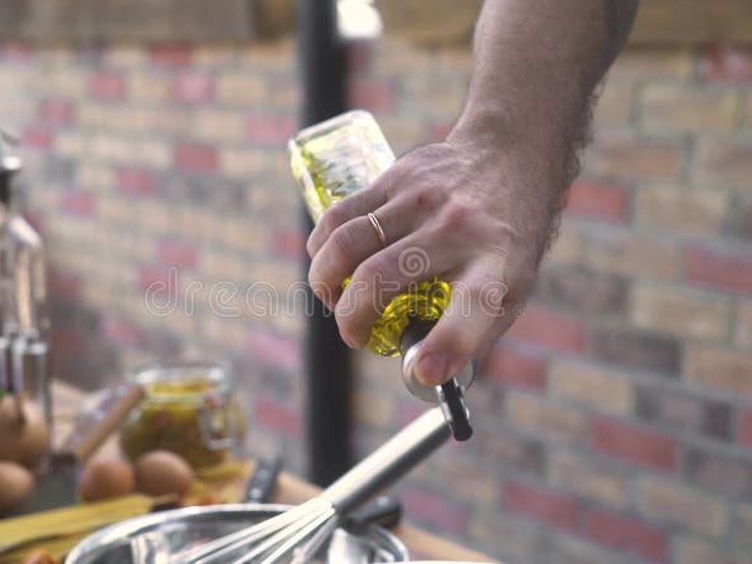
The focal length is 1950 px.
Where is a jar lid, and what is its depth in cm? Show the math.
Location: (182, 380)
Endpoints: (132, 380), (228, 378)
Span in pixels = √((228 − 132)² + (380 − 378)²) = 96 px
Actual span ≈ 8.1 cm
Distance = focal length × actual span / span in pixels = 1950 × 8.1 / 96 = 164.5 cm
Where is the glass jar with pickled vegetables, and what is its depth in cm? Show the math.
Location: (184, 414)
Endpoints: (122, 423), (241, 412)
Span in pixels = √((241 − 122)² + (423 − 412)²) = 120 px
Actual span ≈ 9.8 cm
Distance = focal length × actual span / span in pixels = 1950 × 9.8 / 120 = 159.2 cm
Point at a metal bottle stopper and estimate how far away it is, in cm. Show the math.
Location: (438, 392)
Endpoints: (406, 327), (470, 437)
Span in pixels = √((470 − 406)² + (437 − 327)²) = 127 px
Actual span ≈ 7.3 cm
Distance = focal length × actual span / span in pixels = 1950 × 7.3 / 127 = 112.1 cm
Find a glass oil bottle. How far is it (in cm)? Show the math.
Location: (422, 301)
Endpoints: (321, 122), (462, 439)
Span in pixels = √((462 − 321)² + (439 − 122)²) = 347 px
Actual span ≈ 22.2 cm
Distance = focal length × actual span / span in pixels = 1950 × 22.2 / 347 = 124.8 cm
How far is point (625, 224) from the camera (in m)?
2.168
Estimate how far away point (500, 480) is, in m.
2.417
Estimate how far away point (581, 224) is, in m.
2.232
